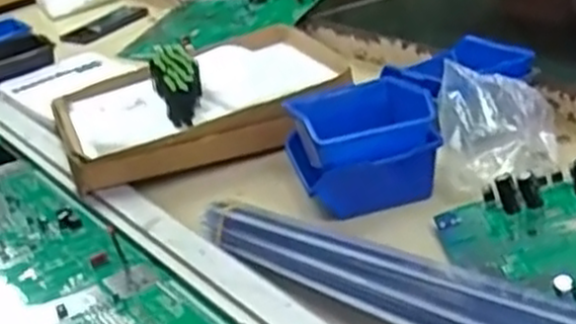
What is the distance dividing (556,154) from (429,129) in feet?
0.449

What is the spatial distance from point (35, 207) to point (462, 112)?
1.507 ft

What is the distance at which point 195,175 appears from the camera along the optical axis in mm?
893

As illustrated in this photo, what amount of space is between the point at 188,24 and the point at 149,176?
22.73 inches

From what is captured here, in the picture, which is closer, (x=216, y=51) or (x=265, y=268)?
(x=265, y=268)

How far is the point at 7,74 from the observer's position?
4.155 feet

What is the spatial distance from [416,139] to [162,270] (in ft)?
0.842

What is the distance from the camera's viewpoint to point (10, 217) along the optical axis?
835 mm

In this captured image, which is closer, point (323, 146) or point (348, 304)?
point (348, 304)

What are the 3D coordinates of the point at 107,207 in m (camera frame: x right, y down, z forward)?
(-0.186, 0.047, 0.809)

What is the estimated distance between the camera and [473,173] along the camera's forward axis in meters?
0.737

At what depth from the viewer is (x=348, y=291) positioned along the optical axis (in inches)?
23.45

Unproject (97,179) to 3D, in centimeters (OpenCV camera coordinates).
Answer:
(-20.4, 1.8, 84.0)

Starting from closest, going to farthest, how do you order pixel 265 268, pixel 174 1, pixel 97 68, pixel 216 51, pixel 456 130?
pixel 265 268 → pixel 456 130 → pixel 216 51 → pixel 97 68 → pixel 174 1

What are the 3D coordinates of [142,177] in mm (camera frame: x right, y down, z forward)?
(-159, 17, 857)

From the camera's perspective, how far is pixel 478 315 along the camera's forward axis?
541 millimetres

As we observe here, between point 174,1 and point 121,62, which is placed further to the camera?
point 174,1

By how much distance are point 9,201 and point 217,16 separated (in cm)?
58.5

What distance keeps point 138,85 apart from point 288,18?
28.3 centimetres

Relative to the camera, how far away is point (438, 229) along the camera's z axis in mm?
703

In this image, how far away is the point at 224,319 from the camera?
2.012ft

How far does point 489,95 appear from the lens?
76.1 centimetres

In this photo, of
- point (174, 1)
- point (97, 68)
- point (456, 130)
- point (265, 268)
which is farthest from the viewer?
point (174, 1)
